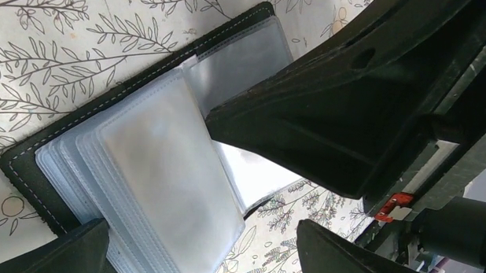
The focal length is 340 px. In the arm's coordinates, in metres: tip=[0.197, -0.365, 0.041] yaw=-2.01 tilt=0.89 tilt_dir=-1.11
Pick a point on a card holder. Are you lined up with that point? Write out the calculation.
Card holder: pixel (19, 166)
Where the gripper would land if it went straight down: (186, 216)
Error right in the picture ≈ -0.065 m
Error up in the picture ≈ 0.027 m
Picture right, in the arm's axes = (cos(yaw), sin(yaw)) = (cos(-2.01), sin(-2.01)) = (-0.425, -0.905)
Picture up, in the arm's axes = (-sin(yaw), cos(yaw)) = (0.905, -0.425)
Move = error right * picture right + error up * picture up = -0.065 * (-0.425, -0.905) + 0.027 * (0.905, -0.425) = (0.052, 0.047) m
New position = tip + move = (0.197, -0.365) + (0.052, 0.047) = (0.249, -0.318) m
Distance to move = sqrt(0.052^2 + 0.047^2) = 0.070 m
Lined up (within 0.02 m)? 0.070 >= 0.02, so no
